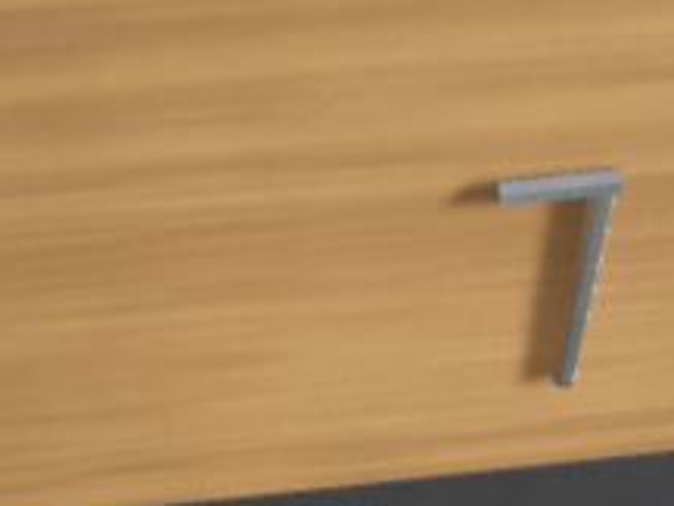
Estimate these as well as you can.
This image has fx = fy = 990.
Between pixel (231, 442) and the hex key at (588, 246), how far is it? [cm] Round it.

9 cm

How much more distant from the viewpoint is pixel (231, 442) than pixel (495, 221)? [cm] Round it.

4 cm

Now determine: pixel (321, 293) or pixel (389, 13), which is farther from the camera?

pixel (321, 293)

